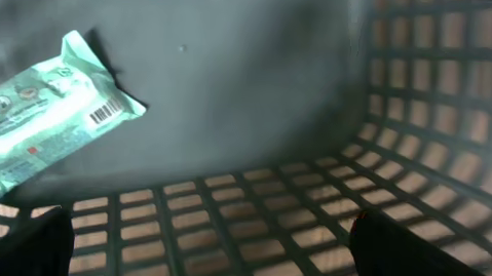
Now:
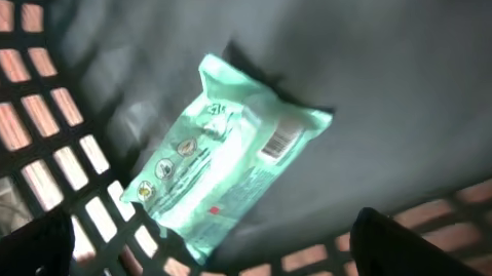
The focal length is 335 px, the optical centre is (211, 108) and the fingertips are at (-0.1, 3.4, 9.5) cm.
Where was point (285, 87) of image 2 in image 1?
[120, 78]
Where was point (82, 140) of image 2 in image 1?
out of view
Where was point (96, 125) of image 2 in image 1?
out of view
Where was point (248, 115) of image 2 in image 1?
[89, 86]
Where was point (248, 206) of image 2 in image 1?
[61, 156]
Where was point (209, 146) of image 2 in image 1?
[48, 98]
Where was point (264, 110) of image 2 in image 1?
[102, 87]
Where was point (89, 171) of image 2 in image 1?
out of view
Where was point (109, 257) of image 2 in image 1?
out of view
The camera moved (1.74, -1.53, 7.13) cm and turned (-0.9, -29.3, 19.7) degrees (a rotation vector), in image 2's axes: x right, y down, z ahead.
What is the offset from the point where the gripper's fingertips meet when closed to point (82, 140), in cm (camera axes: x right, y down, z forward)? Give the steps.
Match in image 1: out of view, so can't triangulate
Depth ~ 21.2 cm
Right of the camera = (x - centre x) * depth / focal length = (82 - 211) * 21.2 / 335 = -8.2 cm
Down from the camera = (y - centre y) * depth / focal length = (140 - 108) * 21.2 / 335 = 2.0 cm
Offset = (right, down, depth) - fingertips = (-8.2, 2.0, 21.2) - (-0.1, 3.4, 9.5) = (-8.1, -1.4, 11.7) cm
Would closing now pinch that exact spot? no
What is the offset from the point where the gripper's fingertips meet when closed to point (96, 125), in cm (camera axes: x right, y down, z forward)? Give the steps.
Match in image 1: out of view, so can't triangulate
Depth ~ 22.7 cm
Right of the camera = (x - centre x) * depth / focal length = (96 - 211) * 22.7 / 335 = -7.8 cm
Down from the camera = (y - centre y) * depth / focal length = (125 - 108) * 22.7 / 335 = 1.2 cm
Offset = (right, down, depth) - fingertips = (-7.8, 1.2, 22.7) - (-0.1, 3.4, 9.5) = (-7.7, -2.2, 13.2) cm
Would closing now pinch that exact spot? no
